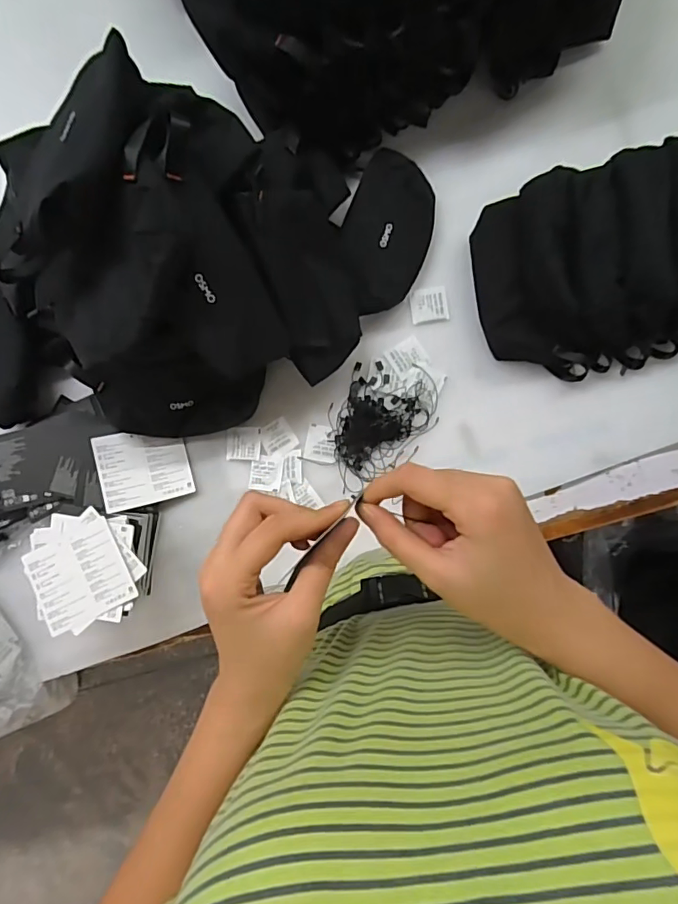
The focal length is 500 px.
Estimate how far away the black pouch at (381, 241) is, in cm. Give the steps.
Edges: (419, 168), (359, 313)
True size ~ 17.7 cm
Apparent size = sqrt((419 - 359)**2 + (313 - 168)**2) = 157 px
Depth = focal length * true size / apparent size = 500 * 17.7 / 157 = 56.4 cm
